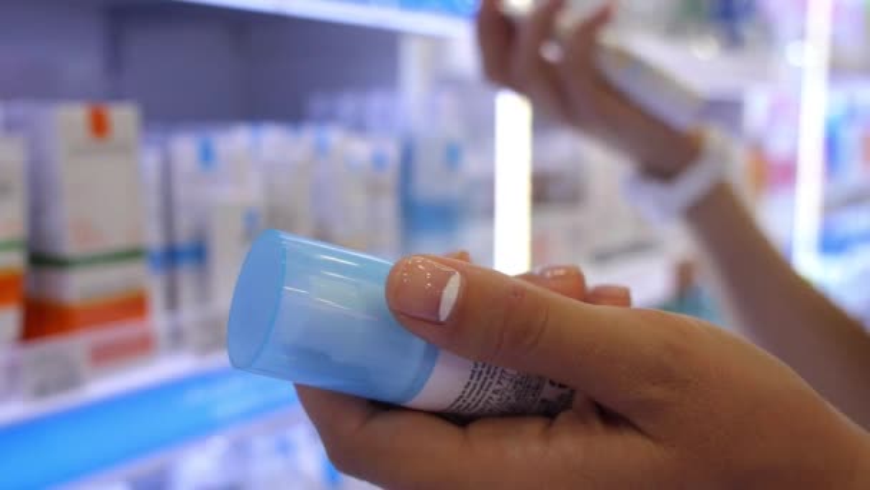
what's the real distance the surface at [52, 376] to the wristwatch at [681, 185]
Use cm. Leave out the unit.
36.1
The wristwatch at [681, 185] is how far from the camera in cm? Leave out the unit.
67.4
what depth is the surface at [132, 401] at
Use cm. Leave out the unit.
51.7
